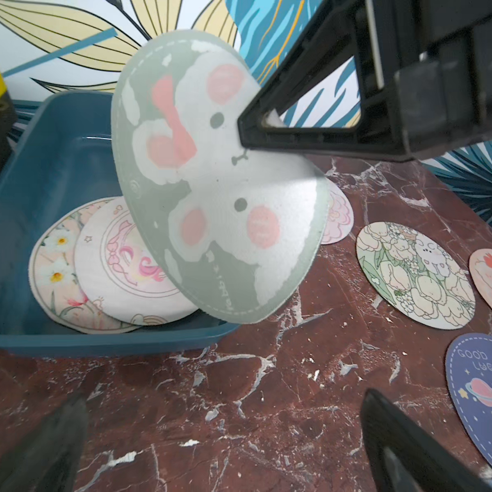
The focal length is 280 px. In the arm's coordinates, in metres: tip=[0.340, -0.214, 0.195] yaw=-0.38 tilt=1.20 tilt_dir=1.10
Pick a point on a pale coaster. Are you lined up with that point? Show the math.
Pale coaster: at (122, 277)
Where the gripper would land if lowered vertically: (173, 460)
Offset right in the picture: about -0.075 m
Offset up in the picture: about 0.149 m
Picture right, in the arm's axes = (cos(yaw), sin(yaw)) = (cos(-0.38), sin(-0.38)) = (0.929, -0.371)
Picture up, in the arm's axes = (-sin(yaw), cos(yaw)) = (0.371, 0.929)
Move = offset right * picture right + offset up * picture up = -0.075 * (0.929, -0.371) + 0.149 * (0.371, 0.929) = (-0.014, 0.166) m
Target = tip + move = (0.340, -0.214) + (-0.014, 0.166) = (0.326, -0.048) m
Distance to move = sqrt((-0.014)^2 + 0.166^2) = 0.167 m
Lined up (within 0.02 m)? 0.167 >= 0.02, so no
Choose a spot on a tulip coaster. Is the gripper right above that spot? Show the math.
Tulip coaster: at (417, 277)
Where the gripper would land if lowered vertically: (173, 460)
Offset right in the picture: about 0.334 m
Offset up in the picture: about 0.211 m
Picture right, in the arm's axes = (cos(yaw), sin(yaw)) = (cos(-0.38), sin(-0.38)) = (0.929, -0.371)
Picture up, in the arm's axes = (-sin(yaw), cos(yaw)) = (0.371, 0.929)
Move = offset right * picture right + offset up * picture up = 0.334 * (0.929, -0.371) + 0.211 * (0.371, 0.929) = (0.389, 0.072) m
Target = tip + move = (0.340, -0.214) + (0.389, 0.072) = (0.729, -0.142) m
Distance to move = sqrt(0.389^2 + 0.072^2) = 0.396 m
Lined up (within 0.02 m)? 0.396 >= 0.02, so no
